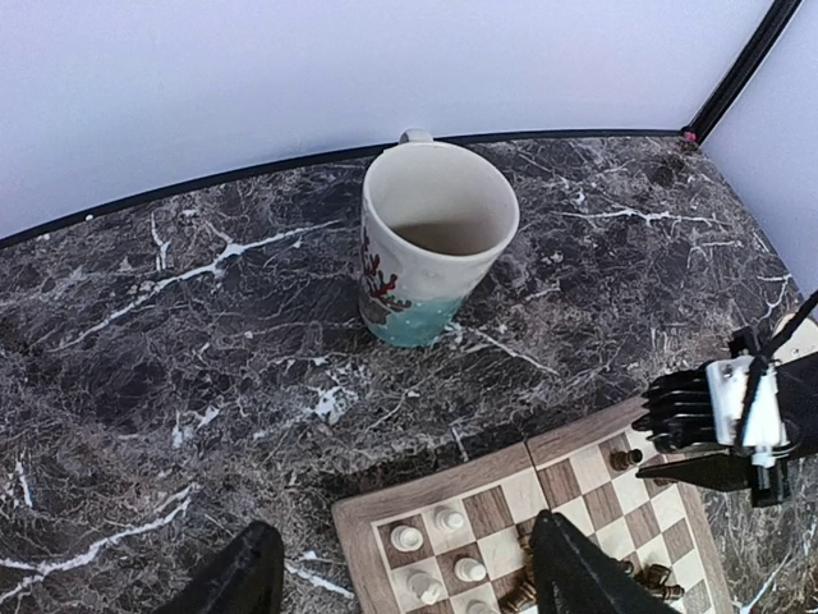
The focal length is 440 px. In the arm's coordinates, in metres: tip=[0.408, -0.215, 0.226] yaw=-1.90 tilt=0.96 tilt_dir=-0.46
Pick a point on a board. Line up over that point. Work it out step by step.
Board: at (640, 523)
Where the gripper would land: (355, 542)
Offset right in the picture ≈ 0.217 m
Offset up in the picture ≈ -0.005 m (as if seen from straight overhead; perspective puts the point's pixel above the landing spot)
Picture right, in the arm's axes = (cos(yaw), sin(yaw)) = (cos(-1.90), sin(-1.90)) = (-0.323, -0.946)
Picture up, in the arm's axes = (-sin(yaw), cos(yaw)) = (0.946, -0.323)
Move = offset right × picture right + offset up × picture up = 0.217 × (-0.323, -0.946) + (-0.005) × (0.946, -0.323) = (-0.075, -0.204) m
Target = tip + move = (0.408, -0.215) + (-0.075, -0.204) = (0.333, -0.419) m
Length of the move = √((-0.075)² + (-0.204)²) = 0.217 m
Lined up already (within 0.02 m)? 0.217 ≥ 0.02, so no
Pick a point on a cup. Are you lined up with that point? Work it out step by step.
Cup: at (441, 210)
Where the gripper would land: (355, 542)
Offset right in the picture ≈ 0.047 m
Offset up in the picture ≈ 0.211 m
Picture right, in the arm's axes = (cos(yaw), sin(yaw)) = (cos(-1.90), sin(-1.90)) = (-0.323, -0.946)
Picture up, in the arm's axes = (-sin(yaw), cos(yaw)) = (0.946, -0.323)
Move = offset right × picture right + offset up × picture up = 0.047 × (-0.323, -0.946) + 0.211 × (0.946, -0.323) = (0.184, -0.113) m
Target = tip + move = (0.408, -0.215) + (0.184, -0.113) = (0.592, -0.328) m
Length of the move = √(0.184² + (-0.113)²) = 0.216 m
Lined up (within 0.02 m)? 0.216 ≥ 0.02, so no
